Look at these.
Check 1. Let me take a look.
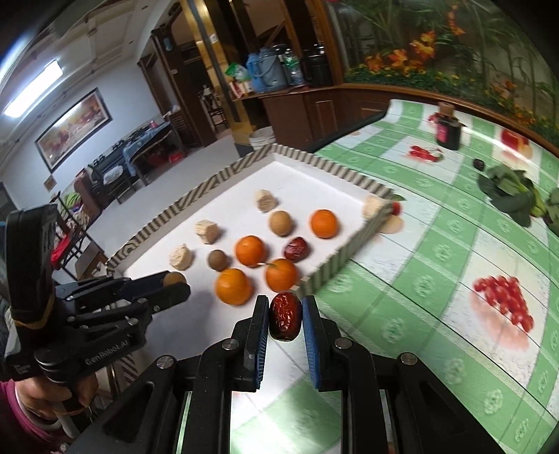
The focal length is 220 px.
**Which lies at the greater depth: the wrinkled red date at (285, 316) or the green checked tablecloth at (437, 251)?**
green checked tablecloth

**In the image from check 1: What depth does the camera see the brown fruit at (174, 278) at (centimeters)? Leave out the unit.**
17.6

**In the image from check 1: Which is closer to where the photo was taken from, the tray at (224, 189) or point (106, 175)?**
tray at (224, 189)

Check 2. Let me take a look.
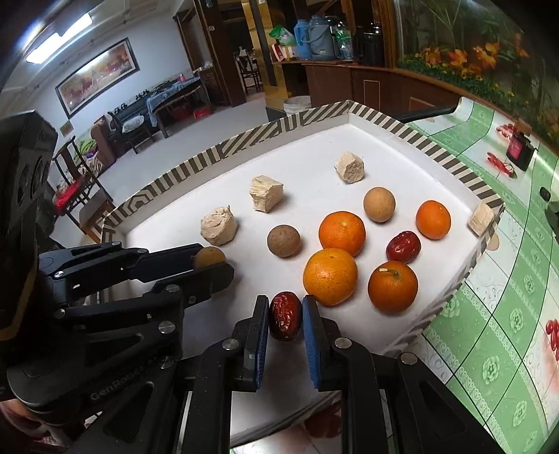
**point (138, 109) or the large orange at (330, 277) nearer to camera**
large orange at (330, 277)

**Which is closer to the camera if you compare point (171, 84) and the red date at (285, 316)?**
red date at (285, 316)

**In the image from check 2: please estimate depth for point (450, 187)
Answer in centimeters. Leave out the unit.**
16.1

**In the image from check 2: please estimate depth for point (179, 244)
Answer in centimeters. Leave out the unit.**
17.6

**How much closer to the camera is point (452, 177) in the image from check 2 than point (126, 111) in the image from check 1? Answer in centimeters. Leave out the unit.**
274.5

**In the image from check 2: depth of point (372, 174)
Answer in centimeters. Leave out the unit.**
19.0

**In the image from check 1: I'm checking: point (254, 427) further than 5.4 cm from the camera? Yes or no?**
Yes.

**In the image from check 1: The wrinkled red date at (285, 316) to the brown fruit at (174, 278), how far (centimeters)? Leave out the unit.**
12.2

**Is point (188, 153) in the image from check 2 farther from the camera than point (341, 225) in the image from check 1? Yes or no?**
Yes.

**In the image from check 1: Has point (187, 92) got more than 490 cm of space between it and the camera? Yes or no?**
No.

